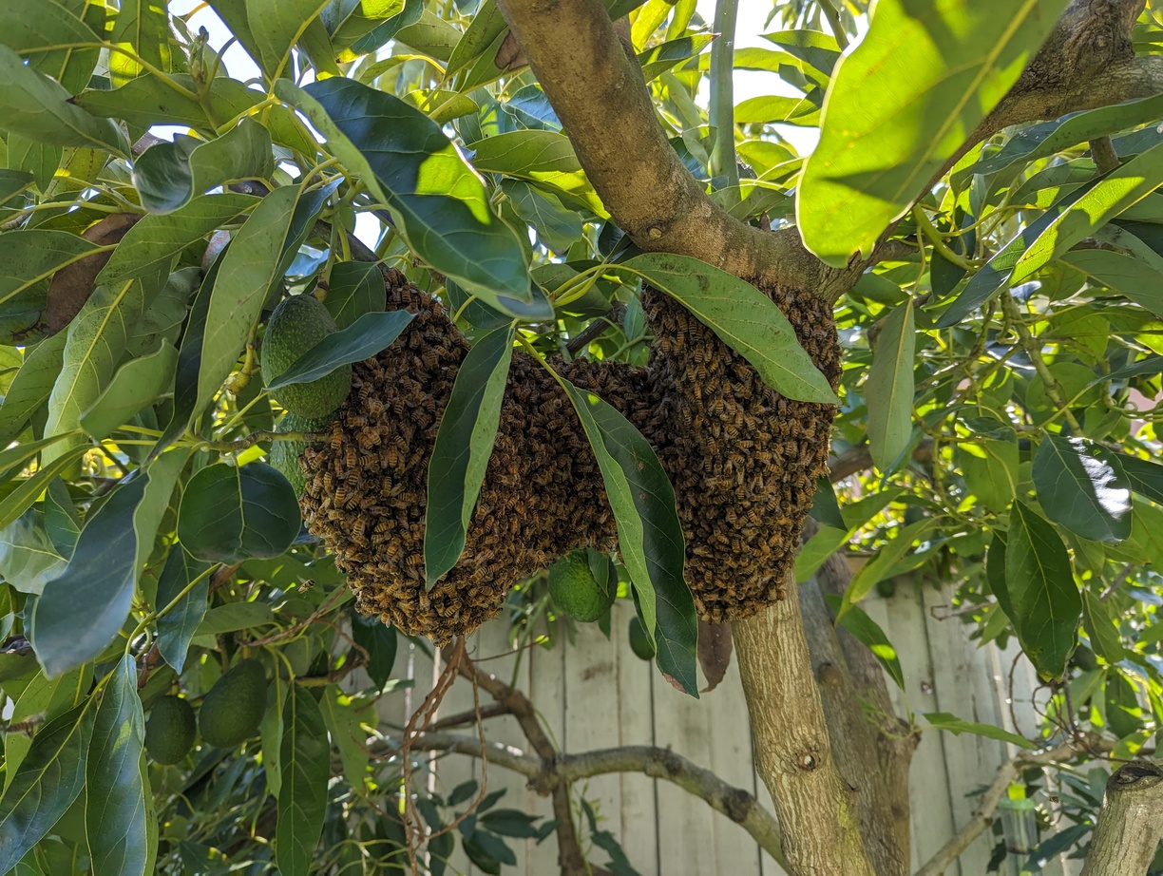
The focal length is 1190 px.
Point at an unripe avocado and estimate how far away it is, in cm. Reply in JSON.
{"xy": [292, 346], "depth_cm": 79.3}
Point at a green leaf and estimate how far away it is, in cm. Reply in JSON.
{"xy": [645, 534], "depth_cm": 86.6}
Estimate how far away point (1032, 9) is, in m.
0.555
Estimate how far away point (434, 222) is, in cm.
64.8
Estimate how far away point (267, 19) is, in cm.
76.0
